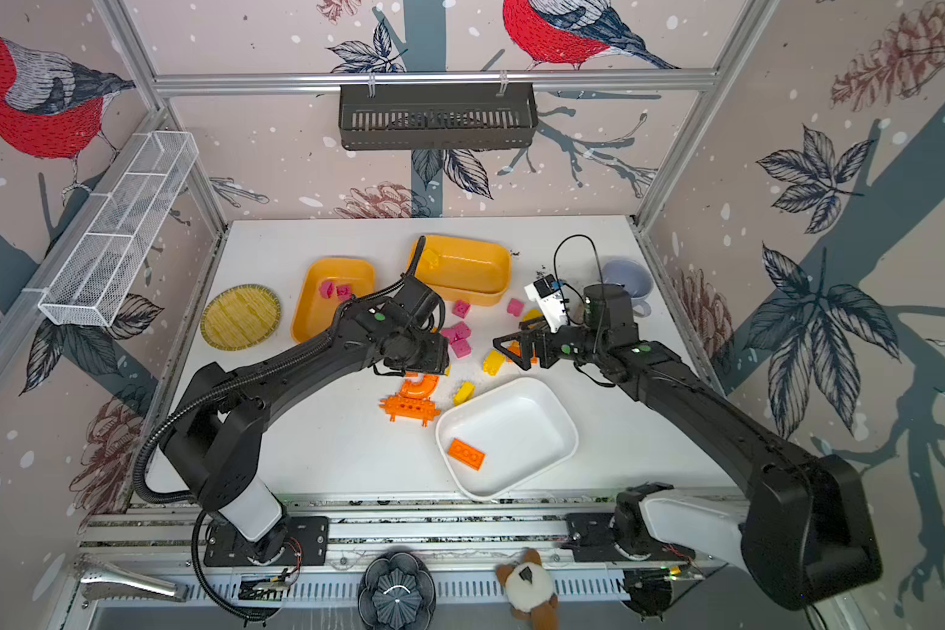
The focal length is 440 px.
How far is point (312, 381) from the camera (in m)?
0.52
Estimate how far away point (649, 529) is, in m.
0.63
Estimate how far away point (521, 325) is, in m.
0.86
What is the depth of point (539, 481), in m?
0.77
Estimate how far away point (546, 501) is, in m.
0.81
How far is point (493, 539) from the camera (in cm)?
75.8
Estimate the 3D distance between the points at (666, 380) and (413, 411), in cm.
47.1
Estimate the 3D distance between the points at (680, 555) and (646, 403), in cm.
34.7
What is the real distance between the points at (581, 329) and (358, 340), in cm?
38.3
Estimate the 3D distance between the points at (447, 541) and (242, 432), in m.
0.51
